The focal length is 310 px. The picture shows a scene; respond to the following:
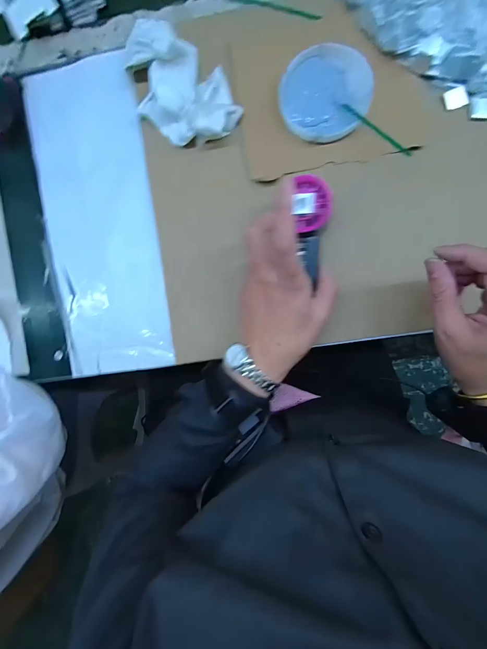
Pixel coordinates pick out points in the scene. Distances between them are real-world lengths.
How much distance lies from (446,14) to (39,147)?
48.9 cm

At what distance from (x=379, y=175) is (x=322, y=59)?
0.175m

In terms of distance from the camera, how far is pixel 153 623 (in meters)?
0.160

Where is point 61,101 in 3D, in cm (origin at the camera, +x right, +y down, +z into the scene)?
(-23.4, -28.7, 39.5)

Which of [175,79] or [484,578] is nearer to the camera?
[484,578]

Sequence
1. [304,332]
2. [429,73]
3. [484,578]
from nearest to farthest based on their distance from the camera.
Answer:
[484,578]
[304,332]
[429,73]

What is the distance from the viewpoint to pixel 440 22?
32.3 centimetres

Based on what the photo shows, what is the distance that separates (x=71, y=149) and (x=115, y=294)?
192mm

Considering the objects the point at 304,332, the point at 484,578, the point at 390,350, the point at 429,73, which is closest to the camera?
the point at 484,578

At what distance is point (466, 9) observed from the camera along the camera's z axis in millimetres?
316

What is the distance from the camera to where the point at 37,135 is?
398 millimetres

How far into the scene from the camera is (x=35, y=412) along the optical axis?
386 mm

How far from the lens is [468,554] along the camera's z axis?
6.82 inches

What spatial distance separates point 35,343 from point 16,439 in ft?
0.394

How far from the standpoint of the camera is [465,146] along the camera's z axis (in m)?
0.394

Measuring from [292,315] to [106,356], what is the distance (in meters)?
0.256

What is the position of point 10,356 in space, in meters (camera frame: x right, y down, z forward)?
(-0.311, 0.042, 0.410)

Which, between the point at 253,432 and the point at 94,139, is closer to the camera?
the point at 253,432

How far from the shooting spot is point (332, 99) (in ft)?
1.148

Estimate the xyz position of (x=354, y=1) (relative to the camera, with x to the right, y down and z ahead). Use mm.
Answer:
(125, -362, 345)

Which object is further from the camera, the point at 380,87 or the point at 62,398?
the point at 62,398

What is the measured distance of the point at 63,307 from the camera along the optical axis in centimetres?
40.3

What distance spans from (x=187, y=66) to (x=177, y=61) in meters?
0.013
